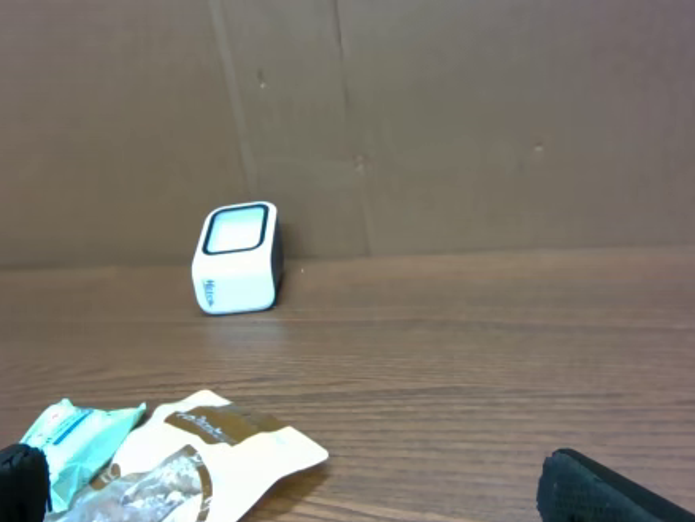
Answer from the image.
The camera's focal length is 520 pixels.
What's the sideways correction so the jaws line up with the teal wrapper? Use metres. Tell me briefly.
0.163 m to the left.
what's the forward distance to the teal wrapper from the fingertips along the approach axis
Use metres. Tell me briefly.
0.223 m or so.
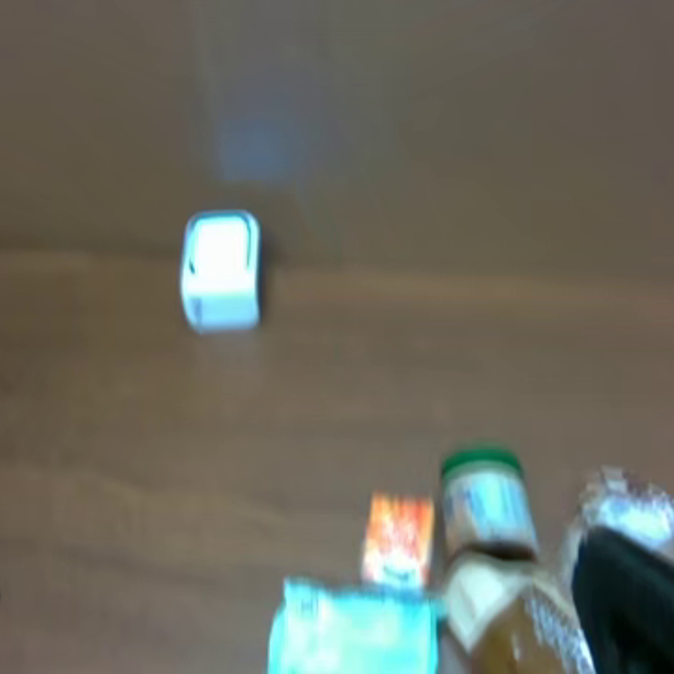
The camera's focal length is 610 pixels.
What's the sideways correction so the jaws line up with the jar? Use metres. Tell me briefly.
0.145 m to the right.
what's the forward distance to the jar from the fingertips along the approach axis
Use metres. Tell me briefly.
0.287 m or so.
